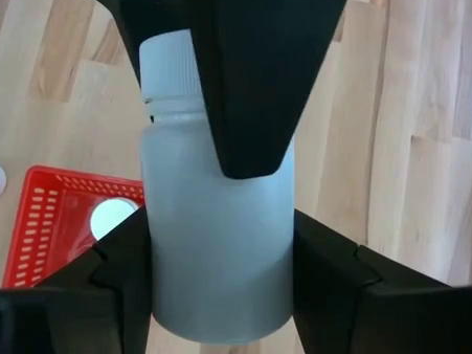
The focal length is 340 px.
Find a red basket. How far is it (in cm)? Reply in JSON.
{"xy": [63, 193], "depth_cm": 32.0}
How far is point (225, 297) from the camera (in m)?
0.079
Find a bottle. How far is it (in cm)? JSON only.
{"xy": [221, 218], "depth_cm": 7.7}
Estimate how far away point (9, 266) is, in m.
0.259
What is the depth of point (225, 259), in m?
0.078
